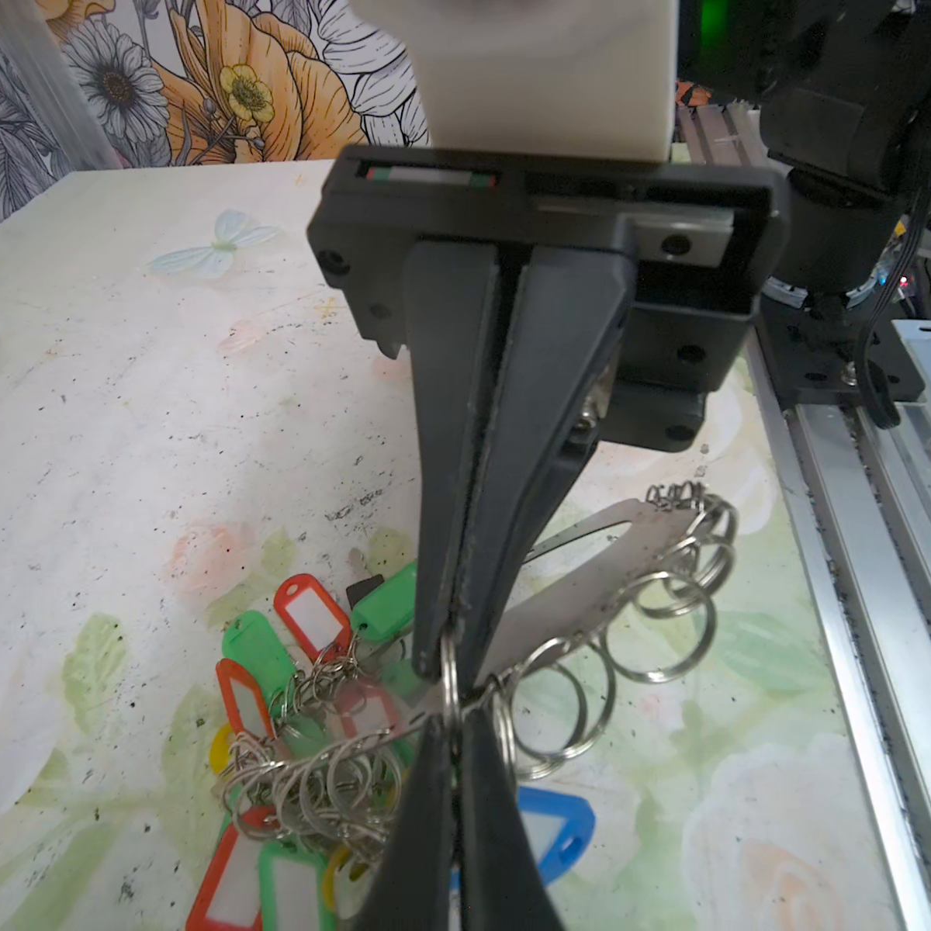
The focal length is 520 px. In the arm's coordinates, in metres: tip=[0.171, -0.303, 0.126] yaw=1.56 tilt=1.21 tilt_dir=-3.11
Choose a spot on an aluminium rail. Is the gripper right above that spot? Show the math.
Aluminium rail: pixel (861, 645)
Spot straight below the gripper: (498, 849)
Gap right in the picture ~ 0.153 m
Gap up in the picture ~ 0.061 m
Picture right, in the arm's axes = (cos(yaw), sin(yaw)) = (cos(1.56), sin(1.56)) = (0.011, 1.000)
Picture up, in the arm's axes = (-sin(yaw), cos(yaw)) = (-1.000, 0.011)
Move = gap right * picture right + gap up * picture up = 0.153 * (0.011, 1.000) + 0.061 * (-1.000, 0.011) = (-0.059, 0.154) m
Goal = tip + move = (0.171, -0.303) + (-0.059, 0.154) = (0.112, -0.149) m
Length of the move = sqrt((-0.059)**2 + 0.154**2) = 0.165 m
Lined up (within 0.02 m)? 0.165 >= 0.02, so no
